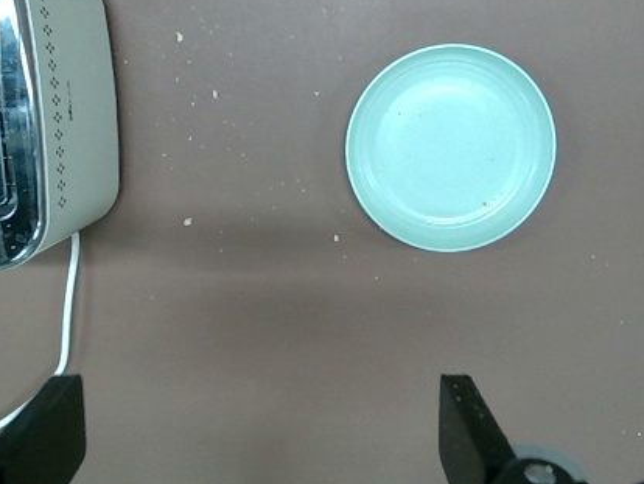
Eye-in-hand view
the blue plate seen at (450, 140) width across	198 mm
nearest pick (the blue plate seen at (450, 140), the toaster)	The toaster
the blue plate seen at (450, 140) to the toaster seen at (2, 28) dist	397 mm
